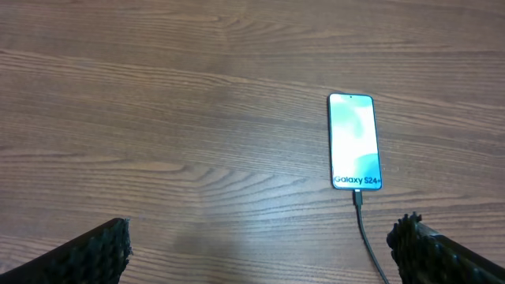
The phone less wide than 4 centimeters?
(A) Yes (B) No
(B)

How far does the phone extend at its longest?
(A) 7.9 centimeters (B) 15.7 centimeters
(B)

